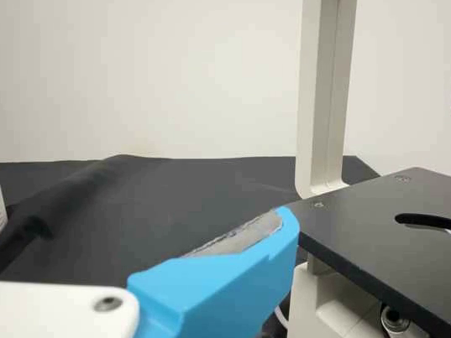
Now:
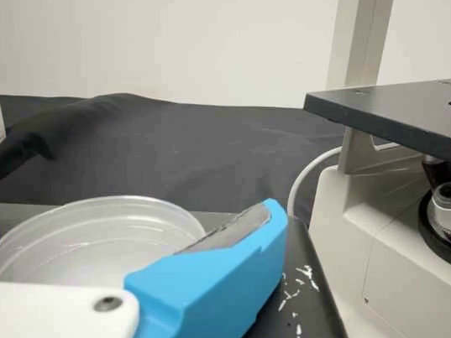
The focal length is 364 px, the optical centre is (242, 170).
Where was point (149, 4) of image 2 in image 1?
[141, 72]
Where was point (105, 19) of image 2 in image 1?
[101, 88]
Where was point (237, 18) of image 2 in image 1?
[225, 79]
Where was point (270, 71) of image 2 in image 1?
[260, 125]
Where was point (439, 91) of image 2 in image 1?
[392, 194]
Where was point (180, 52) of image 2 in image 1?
[173, 113]
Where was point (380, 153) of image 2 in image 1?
hidden
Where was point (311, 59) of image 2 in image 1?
[298, 111]
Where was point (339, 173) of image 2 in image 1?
[309, 273]
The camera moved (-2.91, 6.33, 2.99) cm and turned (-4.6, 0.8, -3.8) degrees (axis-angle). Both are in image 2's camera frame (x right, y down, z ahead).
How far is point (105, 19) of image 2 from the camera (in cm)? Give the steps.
Same point in image 1: (101, 88)
Lens distortion: small
With the camera's turn undone = (101, 88) rotated by (4.6, -0.8, 3.8) degrees = (99, 46)
Shift in y = 46 − 19 = 27 px
Pixels from centre = 46 − 170 = -124 px
Depth = (focal length × move down − pixels from centre × move ahead) ÷ shift = (364 × 6.33 − (-124) × 2.99) ÷ 27 = (2304.12 − (-370.76)) ÷ 27 = 2674.88 ÷ 27 = 99.1 cm
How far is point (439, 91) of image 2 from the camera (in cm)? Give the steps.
Same point in image 1: (392, 194)
Lens distortion: small
With the camera's turn undone = (392, 194) rotated by (4.6, -0.8, 3.8) degrees = (385, 174)
Shift in y = 174 − 91 = 83 px
Pixels from centre = 174 − 170 = 4 px
Depth = (focal length × move down − pixels from centre × move ahead) ÷ shift = (364 × 6.33 − 4 × 2.99) ÷ 83 = (2304.12 − 11.96) ÷ 83 = 2292.16 ÷ 83 = 27.6 cm
